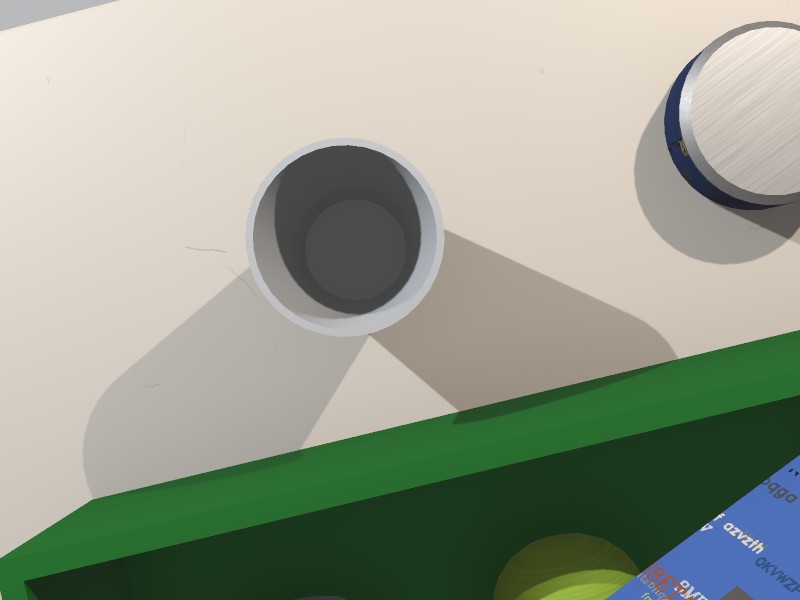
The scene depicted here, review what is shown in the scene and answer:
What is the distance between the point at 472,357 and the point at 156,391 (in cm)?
15.6

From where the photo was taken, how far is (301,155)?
0.40 metres

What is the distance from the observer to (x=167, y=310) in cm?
49.5

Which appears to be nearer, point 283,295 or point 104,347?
point 283,295

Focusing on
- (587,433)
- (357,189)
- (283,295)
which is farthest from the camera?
(357,189)

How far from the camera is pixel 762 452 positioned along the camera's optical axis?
0.49m

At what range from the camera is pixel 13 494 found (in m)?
0.49

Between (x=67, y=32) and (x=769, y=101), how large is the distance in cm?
33.7

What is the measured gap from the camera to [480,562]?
0.49 m

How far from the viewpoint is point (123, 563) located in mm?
490

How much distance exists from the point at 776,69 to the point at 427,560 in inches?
11.15

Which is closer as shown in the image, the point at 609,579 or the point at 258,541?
the point at 609,579

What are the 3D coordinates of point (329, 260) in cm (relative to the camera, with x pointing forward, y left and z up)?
(49.1, 3.4, 1.9)

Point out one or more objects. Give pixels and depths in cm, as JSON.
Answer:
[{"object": "cup", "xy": [344, 237], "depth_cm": 49.1}]

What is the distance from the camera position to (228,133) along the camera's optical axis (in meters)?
0.49

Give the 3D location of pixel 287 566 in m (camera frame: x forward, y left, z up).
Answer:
(0.492, 0.055, -0.130)

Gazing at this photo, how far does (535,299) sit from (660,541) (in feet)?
0.44

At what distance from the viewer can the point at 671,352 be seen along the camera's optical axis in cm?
49.5
